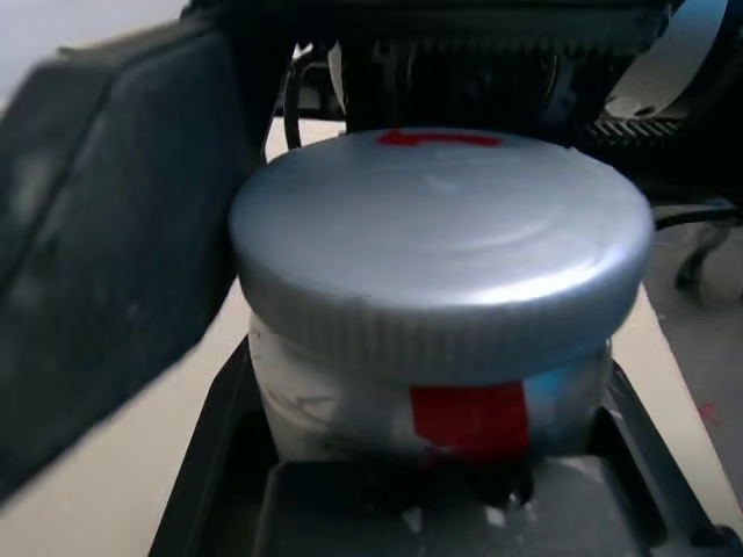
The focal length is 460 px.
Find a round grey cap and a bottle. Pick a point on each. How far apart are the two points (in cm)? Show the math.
Round grey cap: pixel (441, 250), depth ≈ 5.8 cm
Bottle: pixel (437, 400), depth ≈ 5.9 cm
Offset in the image plane ≈ 1.9 cm
Depth offset = 5.9 - 5.8 = 0.1 cm
Distance = sqrt(offset in the image plane^2 + depth offset^2) = sqrt(1.9^2 + 0.1^2) = 1.9 cm
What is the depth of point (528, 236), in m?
0.060
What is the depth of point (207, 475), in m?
0.071
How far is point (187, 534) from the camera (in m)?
0.064
